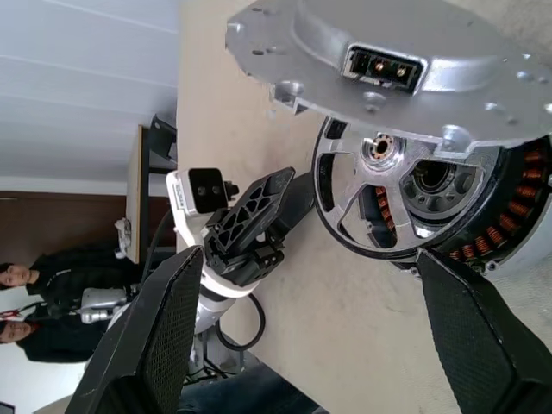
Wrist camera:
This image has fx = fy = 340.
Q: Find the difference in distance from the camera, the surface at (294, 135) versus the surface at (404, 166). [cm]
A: 17.4cm
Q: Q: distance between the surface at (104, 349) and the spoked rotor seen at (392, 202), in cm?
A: 10.8cm
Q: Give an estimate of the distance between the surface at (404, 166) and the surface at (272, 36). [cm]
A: 6.2cm
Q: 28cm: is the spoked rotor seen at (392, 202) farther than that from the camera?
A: No
